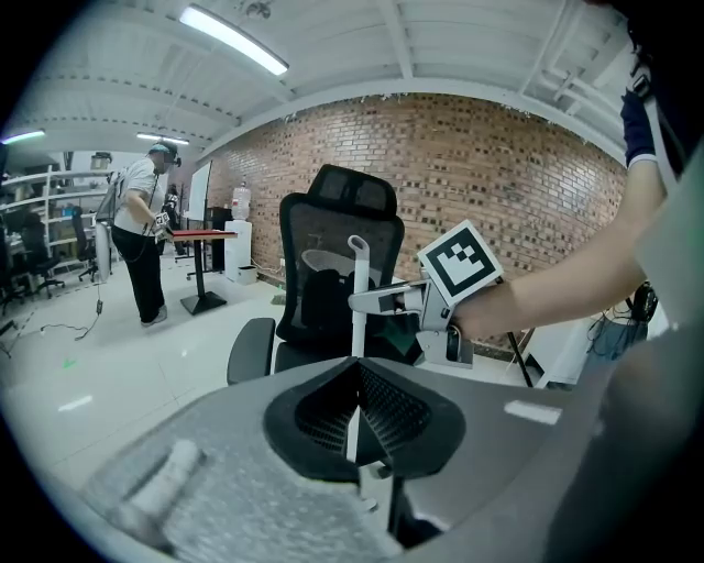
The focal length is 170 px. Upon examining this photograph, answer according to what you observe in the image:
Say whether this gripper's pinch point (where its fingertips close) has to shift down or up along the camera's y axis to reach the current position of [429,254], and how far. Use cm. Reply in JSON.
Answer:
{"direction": "up", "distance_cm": 7.5}

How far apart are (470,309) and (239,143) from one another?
369.1 cm

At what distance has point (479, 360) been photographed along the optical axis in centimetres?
123.6

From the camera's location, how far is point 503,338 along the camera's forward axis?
119.0 centimetres

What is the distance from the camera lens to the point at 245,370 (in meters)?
0.241

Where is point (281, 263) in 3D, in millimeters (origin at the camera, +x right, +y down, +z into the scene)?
(-965, -173, 2071)

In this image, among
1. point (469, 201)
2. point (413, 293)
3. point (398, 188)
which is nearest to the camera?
point (413, 293)

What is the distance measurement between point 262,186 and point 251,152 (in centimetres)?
73.9

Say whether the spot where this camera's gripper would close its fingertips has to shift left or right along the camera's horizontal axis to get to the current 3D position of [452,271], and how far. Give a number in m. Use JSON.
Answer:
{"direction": "right", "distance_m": 0.086}

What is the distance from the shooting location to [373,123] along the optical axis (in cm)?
128.7

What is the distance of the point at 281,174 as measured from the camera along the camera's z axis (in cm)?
181.8

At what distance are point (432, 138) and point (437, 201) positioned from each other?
1.980 ft

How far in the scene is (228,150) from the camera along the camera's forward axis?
2.206m

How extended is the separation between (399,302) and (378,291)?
29mm

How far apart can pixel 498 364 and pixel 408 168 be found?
199.3 cm

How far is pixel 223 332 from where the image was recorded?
3.568 feet

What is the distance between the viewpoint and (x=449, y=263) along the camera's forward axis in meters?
0.147

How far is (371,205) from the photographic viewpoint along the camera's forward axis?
24.67 inches

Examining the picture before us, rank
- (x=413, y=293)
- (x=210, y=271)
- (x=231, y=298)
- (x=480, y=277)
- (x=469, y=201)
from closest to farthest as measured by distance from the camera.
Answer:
(x=480, y=277)
(x=413, y=293)
(x=469, y=201)
(x=231, y=298)
(x=210, y=271)

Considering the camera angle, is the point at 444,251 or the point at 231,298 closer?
the point at 444,251

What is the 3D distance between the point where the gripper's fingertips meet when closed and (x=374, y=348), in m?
0.596

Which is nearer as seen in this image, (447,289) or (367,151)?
(447,289)

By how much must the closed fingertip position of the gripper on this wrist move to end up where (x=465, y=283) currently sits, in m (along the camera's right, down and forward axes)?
(0.097, -0.047, 0.029)

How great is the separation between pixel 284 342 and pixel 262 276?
200.9 centimetres

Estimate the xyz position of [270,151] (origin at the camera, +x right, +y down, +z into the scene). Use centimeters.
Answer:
(-116.8, -173.9, 182.7)

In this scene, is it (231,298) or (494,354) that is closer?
(494,354)

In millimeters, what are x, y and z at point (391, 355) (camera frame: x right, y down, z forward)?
(146, 317, 616)
